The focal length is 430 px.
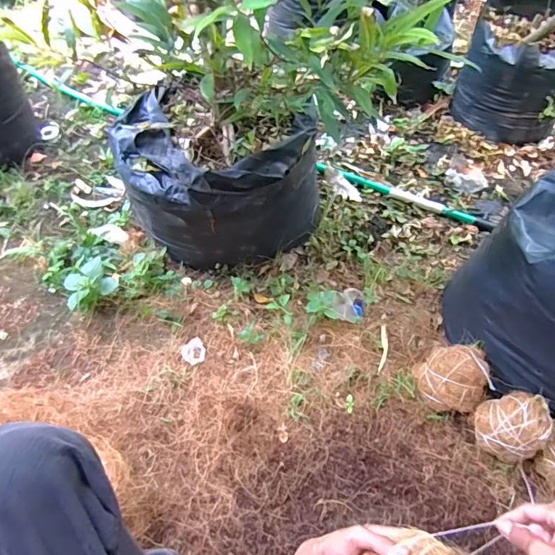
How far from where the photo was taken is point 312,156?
2.649ft

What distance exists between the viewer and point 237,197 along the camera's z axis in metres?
0.703

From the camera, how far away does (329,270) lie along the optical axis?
884 millimetres

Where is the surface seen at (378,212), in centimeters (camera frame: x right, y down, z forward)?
(23.2, -15.0, 99.2)

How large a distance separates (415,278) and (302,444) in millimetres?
409

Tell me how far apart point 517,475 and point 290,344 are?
39.0 cm

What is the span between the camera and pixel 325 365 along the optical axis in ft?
2.403

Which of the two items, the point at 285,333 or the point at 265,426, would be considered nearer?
the point at 265,426

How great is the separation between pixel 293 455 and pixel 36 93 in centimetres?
131.7

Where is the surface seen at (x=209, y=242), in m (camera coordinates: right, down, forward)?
(-0.126, -0.065, 0.791)

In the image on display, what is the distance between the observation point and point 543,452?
2.044 ft

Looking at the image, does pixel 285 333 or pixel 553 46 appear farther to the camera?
pixel 553 46

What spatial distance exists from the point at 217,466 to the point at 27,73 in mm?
1304

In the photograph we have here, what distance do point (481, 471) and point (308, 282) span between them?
0.428 m

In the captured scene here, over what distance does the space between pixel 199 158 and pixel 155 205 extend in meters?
0.115

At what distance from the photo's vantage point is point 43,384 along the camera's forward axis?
70.1cm

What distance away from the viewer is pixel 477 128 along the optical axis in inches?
45.69

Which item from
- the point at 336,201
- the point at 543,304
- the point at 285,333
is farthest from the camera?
the point at 336,201

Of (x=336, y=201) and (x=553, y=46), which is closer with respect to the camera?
(x=336, y=201)

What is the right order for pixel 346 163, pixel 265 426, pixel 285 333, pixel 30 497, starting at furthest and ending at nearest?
pixel 346 163 > pixel 285 333 > pixel 265 426 > pixel 30 497

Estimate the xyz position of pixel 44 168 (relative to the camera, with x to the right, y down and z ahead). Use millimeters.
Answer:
(-602, -281, 1098)

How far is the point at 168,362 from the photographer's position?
71.9cm

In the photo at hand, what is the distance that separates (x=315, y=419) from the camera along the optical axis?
0.677 meters
